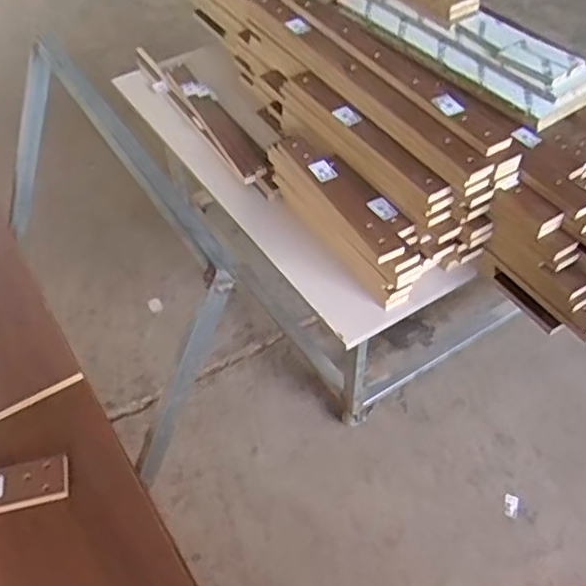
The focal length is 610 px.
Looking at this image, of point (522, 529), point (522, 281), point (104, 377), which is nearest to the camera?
point (522, 281)

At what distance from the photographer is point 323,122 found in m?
1.332

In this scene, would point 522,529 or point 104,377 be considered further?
point 104,377

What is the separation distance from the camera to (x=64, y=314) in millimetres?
2075

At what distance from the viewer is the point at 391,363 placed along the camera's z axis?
73.32 inches

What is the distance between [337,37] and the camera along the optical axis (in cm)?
135.4

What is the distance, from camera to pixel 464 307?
2.014 m

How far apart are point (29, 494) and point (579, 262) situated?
3.572 ft

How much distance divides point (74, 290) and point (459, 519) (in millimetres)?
1418

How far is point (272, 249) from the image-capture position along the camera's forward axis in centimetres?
135.4

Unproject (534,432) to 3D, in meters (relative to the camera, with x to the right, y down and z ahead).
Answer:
(0.709, 0.410, 1.778)

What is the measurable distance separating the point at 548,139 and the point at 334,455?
3.161 ft

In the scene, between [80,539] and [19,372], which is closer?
[80,539]

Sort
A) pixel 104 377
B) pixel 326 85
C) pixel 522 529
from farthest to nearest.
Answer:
pixel 104 377
pixel 522 529
pixel 326 85

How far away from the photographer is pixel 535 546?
156.8 cm

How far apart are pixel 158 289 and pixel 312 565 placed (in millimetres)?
1063

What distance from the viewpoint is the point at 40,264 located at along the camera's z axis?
2032 millimetres

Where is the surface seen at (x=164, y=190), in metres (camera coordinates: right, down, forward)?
(-0.235, -0.186, 1.131)

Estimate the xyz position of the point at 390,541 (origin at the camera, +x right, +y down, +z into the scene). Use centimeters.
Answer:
(25.5, 65.0, 156.4)

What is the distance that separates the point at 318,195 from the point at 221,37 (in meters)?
0.756

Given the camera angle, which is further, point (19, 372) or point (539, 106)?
point (539, 106)

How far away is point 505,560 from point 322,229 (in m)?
0.975

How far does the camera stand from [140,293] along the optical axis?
6.984 feet
